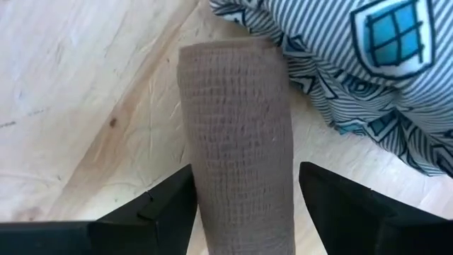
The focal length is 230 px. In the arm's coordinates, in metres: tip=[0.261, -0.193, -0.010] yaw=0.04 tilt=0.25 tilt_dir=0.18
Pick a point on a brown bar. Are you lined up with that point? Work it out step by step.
Brown bar: pixel (237, 134)
Going straight down, the gripper lands at: (249, 169)
Offset right in the image ~ -0.011 m
Offset up in the image ~ 0.025 m
Image right, in the arm's axes = (cos(yaw), sin(yaw)) = (cos(0.04), sin(0.04)) = (0.999, 0.040)
Image up, in the arm's axes = (-sin(yaw), cos(yaw)) = (-0.040, 0.999)
Move = offset right * image right + offset up * image up = -0.011 * (0.999, 0.040) + 0.025 * (-0.040, 0.999) = (-0.012, 0.025) m
Target = tip + move = (0.261, -0.193) + (-0.012, 0.025) = (0.249, -0.168) m
Length of the move = sqrt((-0.012)**2 + 0.025**2) = 0.028 m
Lined up (within 0.02 m)? 0.028 >= 0.02, so no
